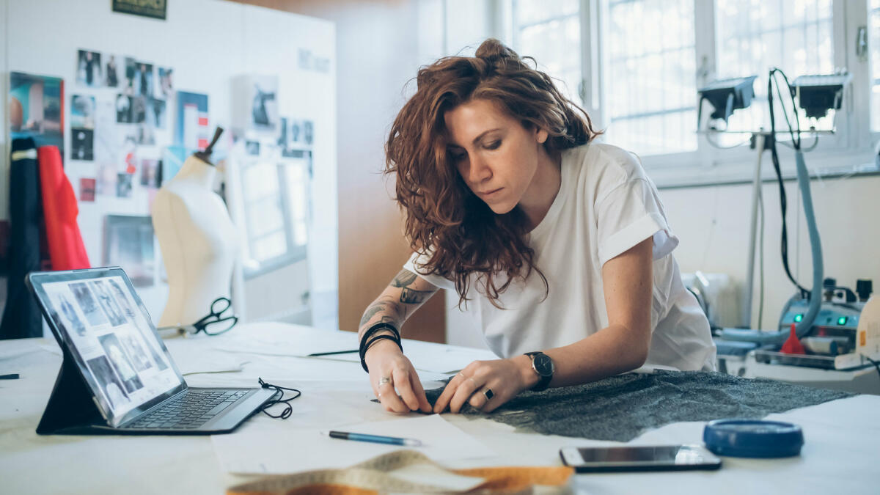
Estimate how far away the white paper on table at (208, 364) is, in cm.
126.8
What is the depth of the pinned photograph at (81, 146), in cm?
236.1
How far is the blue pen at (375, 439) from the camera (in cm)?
68.9
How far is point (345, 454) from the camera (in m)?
0.662
